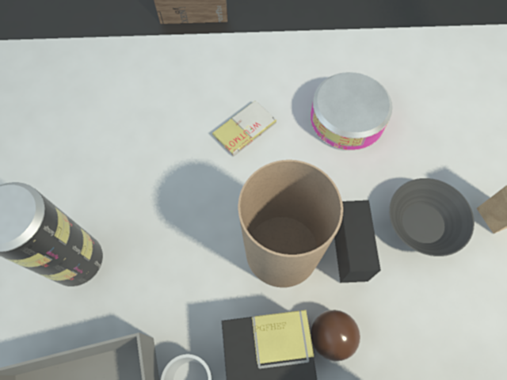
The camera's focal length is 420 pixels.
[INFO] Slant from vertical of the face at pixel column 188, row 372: 90°
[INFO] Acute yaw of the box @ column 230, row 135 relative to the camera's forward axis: 50°
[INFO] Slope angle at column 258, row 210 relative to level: 89°
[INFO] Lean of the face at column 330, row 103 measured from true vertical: 90°
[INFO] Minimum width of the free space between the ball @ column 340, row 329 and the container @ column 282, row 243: 3.4 cm
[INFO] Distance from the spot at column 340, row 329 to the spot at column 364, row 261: 6.1 cm
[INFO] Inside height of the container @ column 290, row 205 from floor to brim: 11.9 cm
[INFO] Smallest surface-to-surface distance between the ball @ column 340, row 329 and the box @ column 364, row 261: 2.9 cm
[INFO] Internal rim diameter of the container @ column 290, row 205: 7.4 cm
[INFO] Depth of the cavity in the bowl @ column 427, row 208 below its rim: 2.2 cm
